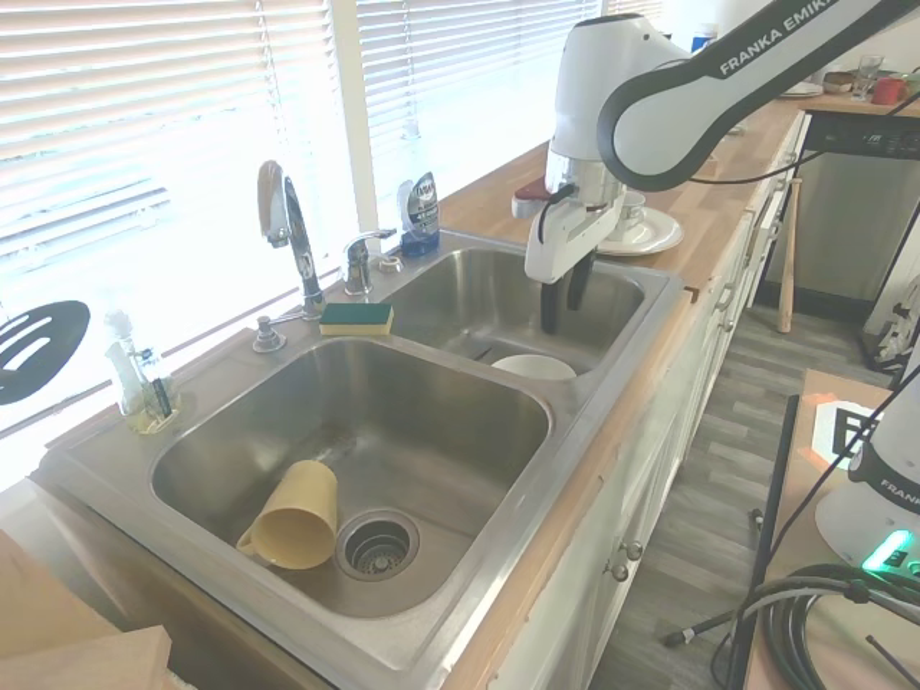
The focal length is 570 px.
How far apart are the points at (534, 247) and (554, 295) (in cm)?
8.5
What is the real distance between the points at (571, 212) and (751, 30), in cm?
22.8
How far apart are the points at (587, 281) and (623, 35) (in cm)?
30.2
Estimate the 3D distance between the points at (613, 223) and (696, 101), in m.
0.286
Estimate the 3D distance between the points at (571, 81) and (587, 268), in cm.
24.7
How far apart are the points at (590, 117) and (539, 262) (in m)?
0.154
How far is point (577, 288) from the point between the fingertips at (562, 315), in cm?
4.6
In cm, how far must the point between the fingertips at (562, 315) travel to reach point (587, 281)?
5.6
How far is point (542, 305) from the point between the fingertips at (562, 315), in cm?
6.5
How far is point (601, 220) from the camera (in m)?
0.696
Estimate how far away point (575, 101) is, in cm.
57.1
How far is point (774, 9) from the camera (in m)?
0.416
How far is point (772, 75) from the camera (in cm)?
43.1
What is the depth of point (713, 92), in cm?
44.8
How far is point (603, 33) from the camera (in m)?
0.537
